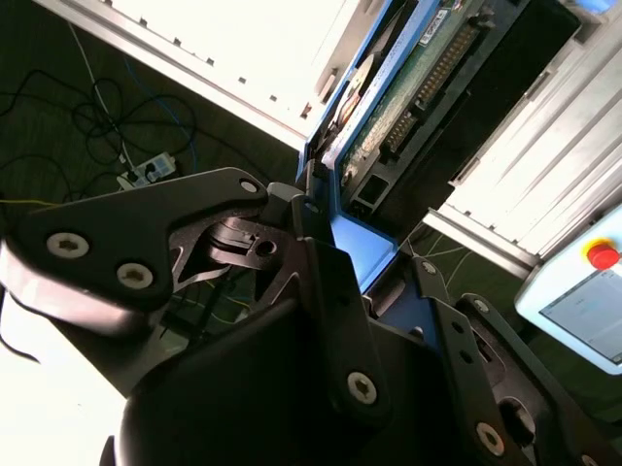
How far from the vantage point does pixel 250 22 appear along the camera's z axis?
0.400m

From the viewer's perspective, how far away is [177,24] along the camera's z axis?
406 millimetres

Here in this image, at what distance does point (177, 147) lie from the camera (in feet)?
4.392

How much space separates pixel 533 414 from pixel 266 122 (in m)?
0.407

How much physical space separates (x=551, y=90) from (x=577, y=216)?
167 mm

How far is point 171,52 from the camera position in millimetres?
421

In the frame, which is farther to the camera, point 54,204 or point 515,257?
point 54,204

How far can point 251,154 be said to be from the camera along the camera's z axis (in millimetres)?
1337

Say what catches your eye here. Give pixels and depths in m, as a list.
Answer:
- disk (408, 86): 0.126 m

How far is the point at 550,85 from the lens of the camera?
405 mm

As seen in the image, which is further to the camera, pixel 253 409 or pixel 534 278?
pixel 534 278

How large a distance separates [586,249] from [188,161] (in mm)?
1214

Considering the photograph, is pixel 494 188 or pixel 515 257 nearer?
pixel 494 188

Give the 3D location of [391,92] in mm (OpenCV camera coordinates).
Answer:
(30, -51, 140)

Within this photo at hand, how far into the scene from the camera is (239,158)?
1.346m

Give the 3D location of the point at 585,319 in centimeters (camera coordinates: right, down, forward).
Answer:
(37.4, 12.0, 51.5)

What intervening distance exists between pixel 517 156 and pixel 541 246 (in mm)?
135

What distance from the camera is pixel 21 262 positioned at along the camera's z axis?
0.063m
